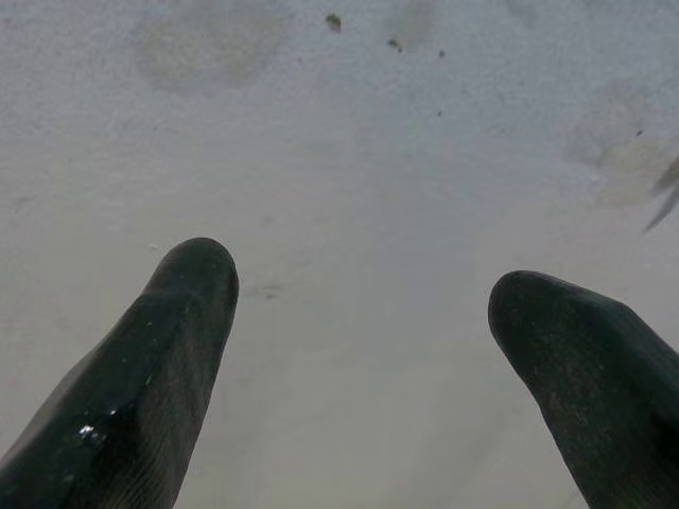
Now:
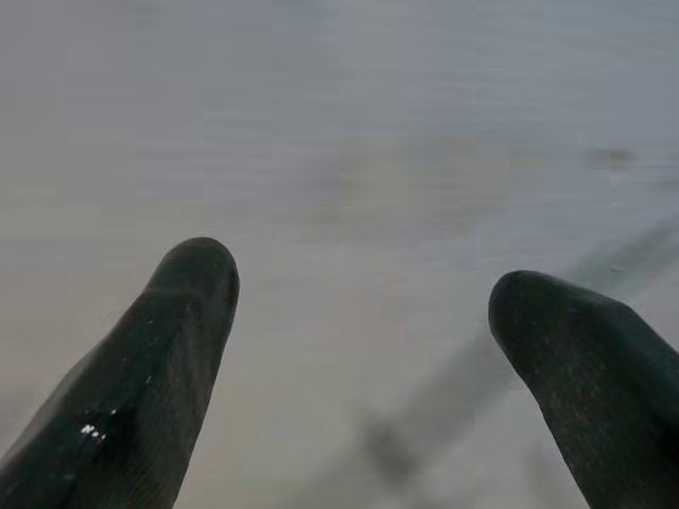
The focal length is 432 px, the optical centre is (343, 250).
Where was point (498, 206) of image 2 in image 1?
[218, 67]
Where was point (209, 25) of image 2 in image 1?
out of view
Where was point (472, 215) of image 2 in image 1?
[201, 76]
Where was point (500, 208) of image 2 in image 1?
[221, 68]
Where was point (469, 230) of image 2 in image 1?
[204, 88]
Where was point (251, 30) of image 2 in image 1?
out of view
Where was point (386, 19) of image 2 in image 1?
out of view
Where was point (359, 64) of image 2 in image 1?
out of view
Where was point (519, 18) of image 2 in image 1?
out of view
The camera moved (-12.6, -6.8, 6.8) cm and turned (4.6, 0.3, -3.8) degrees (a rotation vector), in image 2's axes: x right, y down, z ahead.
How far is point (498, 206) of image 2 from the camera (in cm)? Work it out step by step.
Same point in image 1: (218, 67)
Lens distortion: small
With the camera's turn undone = (218, 67) rotated by (-4.6, -0.3, 3.8) degrees = (230, 99)
Parallax in x = 230 − 498 = -268 px
Pixels from centre = 230 − 343 = -113 px
Depth = (focal length × move right − pixels from centre × move ahead) / parallax = (432 × (-12.6) − (-113) × 6.8) / (-268) = (-5443.2 − (-768.4)) / (-268) = -4674.8 / (-268) = 17.4 cm
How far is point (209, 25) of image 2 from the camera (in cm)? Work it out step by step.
Same point in image 1: out of view, so can't triangulate
Estimated depth ≈ 13.1 cm
